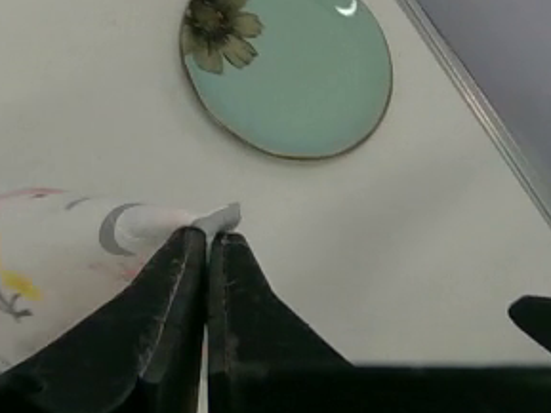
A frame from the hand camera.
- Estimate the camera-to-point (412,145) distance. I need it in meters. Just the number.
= 0.695
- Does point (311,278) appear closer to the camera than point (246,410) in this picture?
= No.
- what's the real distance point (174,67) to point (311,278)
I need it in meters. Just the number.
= 0.212
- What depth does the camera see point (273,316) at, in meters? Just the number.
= 0.097
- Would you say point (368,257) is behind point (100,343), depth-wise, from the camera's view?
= Yes.
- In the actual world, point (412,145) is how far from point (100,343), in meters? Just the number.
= 0.629
